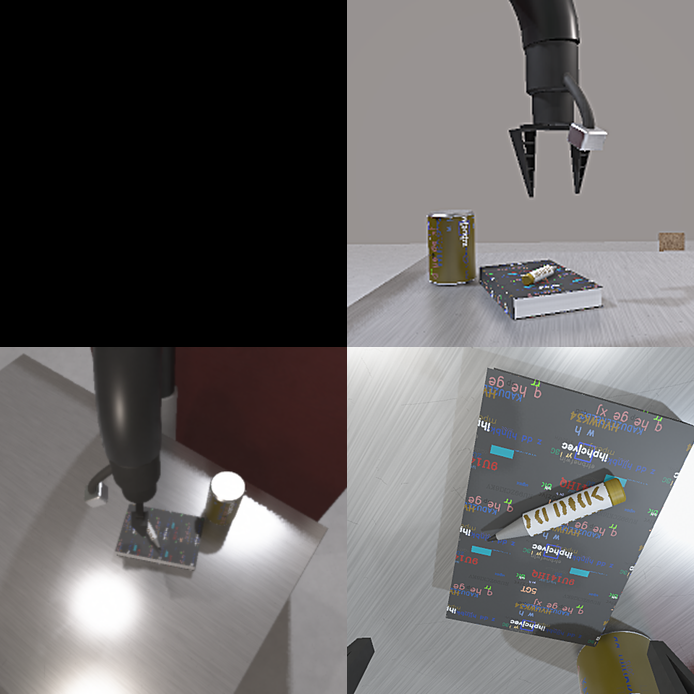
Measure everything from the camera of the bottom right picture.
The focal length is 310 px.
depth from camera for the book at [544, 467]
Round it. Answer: 7 inches
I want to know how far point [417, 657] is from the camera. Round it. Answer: 11 inches
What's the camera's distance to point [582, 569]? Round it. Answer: 8 inches
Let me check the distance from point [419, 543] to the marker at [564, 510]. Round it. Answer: 5 inches
